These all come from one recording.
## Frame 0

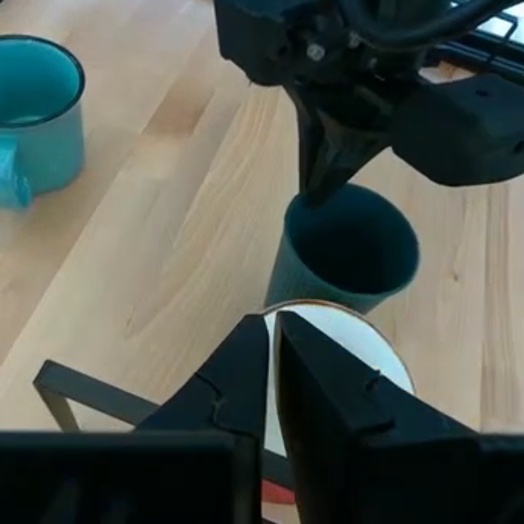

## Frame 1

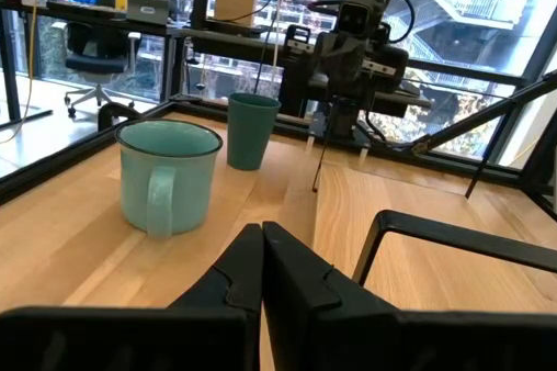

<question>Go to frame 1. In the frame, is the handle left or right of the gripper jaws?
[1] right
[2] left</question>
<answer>2</answer>
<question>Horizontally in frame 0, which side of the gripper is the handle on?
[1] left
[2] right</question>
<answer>1</answer>
